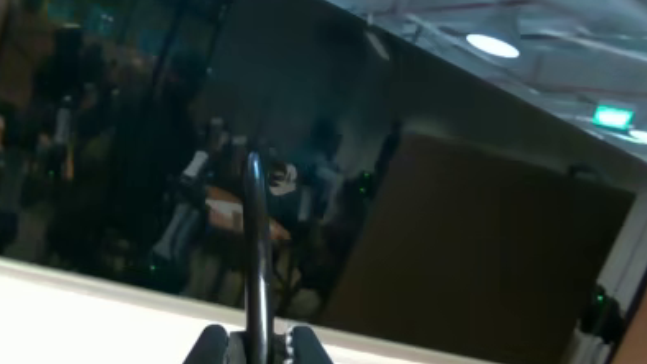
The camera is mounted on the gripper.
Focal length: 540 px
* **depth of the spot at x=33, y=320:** 22.7 inches.
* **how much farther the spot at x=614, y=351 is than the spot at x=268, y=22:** 15.3 inches.
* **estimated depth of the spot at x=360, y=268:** 32.8 inches.
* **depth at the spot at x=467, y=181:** 34.9 inches.
